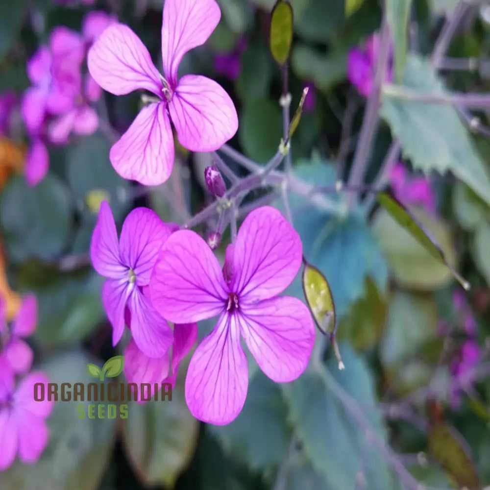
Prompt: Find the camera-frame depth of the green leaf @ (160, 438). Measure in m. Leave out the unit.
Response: 0.143

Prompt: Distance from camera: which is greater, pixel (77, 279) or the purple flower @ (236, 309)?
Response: pixel (77, 279)

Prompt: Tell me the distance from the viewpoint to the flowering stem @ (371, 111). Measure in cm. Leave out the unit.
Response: 12.3

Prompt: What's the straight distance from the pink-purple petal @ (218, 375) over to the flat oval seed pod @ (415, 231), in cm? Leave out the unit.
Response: 3.2

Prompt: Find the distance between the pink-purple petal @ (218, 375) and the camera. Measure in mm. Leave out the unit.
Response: 79

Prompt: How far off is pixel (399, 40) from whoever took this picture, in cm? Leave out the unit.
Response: 9.9

